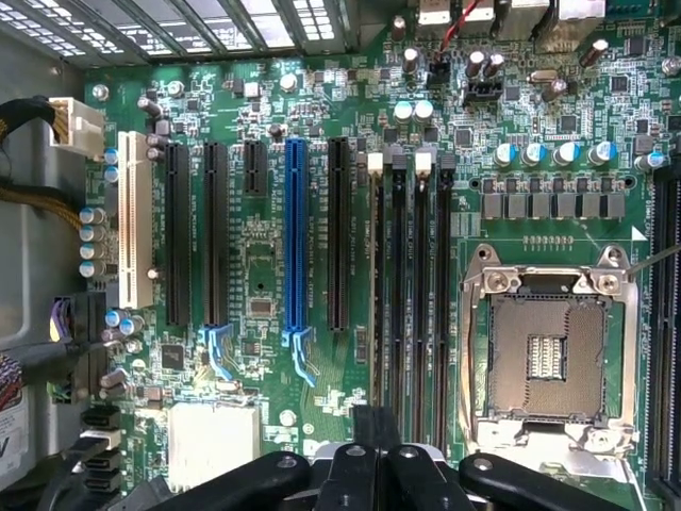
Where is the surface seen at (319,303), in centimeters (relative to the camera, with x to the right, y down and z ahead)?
(-1.0, 2.1, 20.6)

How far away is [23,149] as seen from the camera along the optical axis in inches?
7.60

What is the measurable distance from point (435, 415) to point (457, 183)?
11.0cm

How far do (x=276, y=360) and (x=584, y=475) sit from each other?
14.8cm

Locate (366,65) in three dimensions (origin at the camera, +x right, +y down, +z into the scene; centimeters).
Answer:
(1.3, -9.3, 20.0)

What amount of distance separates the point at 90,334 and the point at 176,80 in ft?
0.444

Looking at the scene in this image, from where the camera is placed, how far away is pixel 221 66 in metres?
0.209

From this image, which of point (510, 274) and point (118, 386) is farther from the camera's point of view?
point (118, 386)

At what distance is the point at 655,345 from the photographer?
18.4 centimetres

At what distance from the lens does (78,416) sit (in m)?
0.218

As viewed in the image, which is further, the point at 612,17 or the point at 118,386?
the point at 118,386

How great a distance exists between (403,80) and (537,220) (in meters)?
0.091

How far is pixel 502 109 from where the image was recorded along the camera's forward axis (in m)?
0.192

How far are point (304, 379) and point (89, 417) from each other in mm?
115

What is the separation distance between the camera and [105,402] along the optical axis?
222mm

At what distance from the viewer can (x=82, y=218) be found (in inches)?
8.31

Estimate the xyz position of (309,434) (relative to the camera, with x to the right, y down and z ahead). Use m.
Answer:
(-0.015, 0.087, 0.209)

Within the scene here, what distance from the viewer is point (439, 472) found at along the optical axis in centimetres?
9.2

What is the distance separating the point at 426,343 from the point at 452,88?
0.120 metres

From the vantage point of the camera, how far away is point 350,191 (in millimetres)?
201
